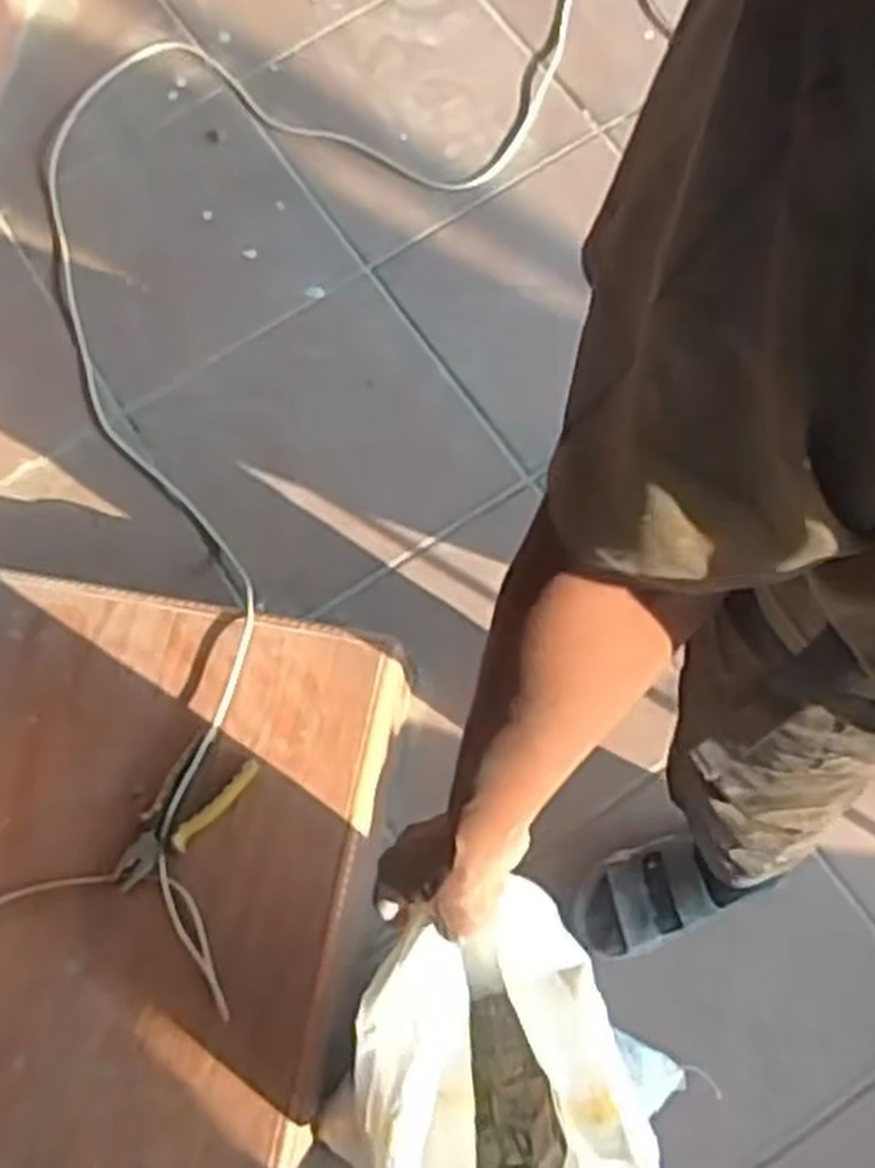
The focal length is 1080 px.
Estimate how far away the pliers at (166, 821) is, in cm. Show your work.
Edge pixels: (116, 886), (255, 757)
Actual size across the line of sight: about 20.5 cm
Size in the image = sqrt((255 - 116)^2 + (886 - 757)^2) = 190 px
Depth = focal length * actual size / size in the image = 1080 * 20.5 / 190 = 116.5 cm
